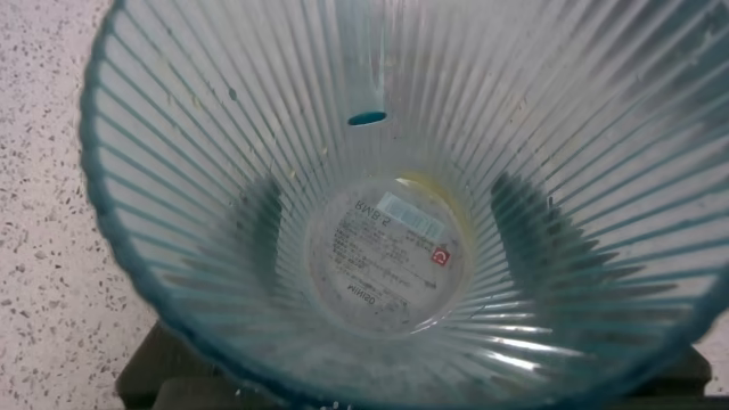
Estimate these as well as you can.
(1) Compare the spot at pixel (59,37) with the spot at pixel (105,338): which one is closer to the camera? Answer in a sentence.
Solution: Comparing the spot at pixel (59,37) and the spot at pixel (105,338), the smaller distance from the camera belongs to the spot at pixel (105,338).
(2) What's the as-the-crow-flies distance from the spot at pixel (119,339) to the spot at pixel (54,133)? Answer in a sentence.
Solution: The 3D distance between the spot at pixel (119,339) and the spot at pixel (54,133) comes to 4.9 inches.
(3) The spot at pixel (108,264) is how far from the camera? Answer in a sentence.
Solution: The depth at the spot at pixel (108,264) is 7.4 inches.
(4) Tell me how far into the scene the spot at pixel (19,51) sits, measured from the camera. Answer in a sentence.
Solution: From the lens, the spot at pixel (19,51) is about 8.9 inches away.
(5) Which is the closer of the two, the spot at pixel (62,99) or the spot at pixel (119,339)? Answer in a sentence.
Solution: The nearer to the camera, of the spot at pixel (62,99) and the spot at pixel (119,339), is the spot at pixel (119,339).
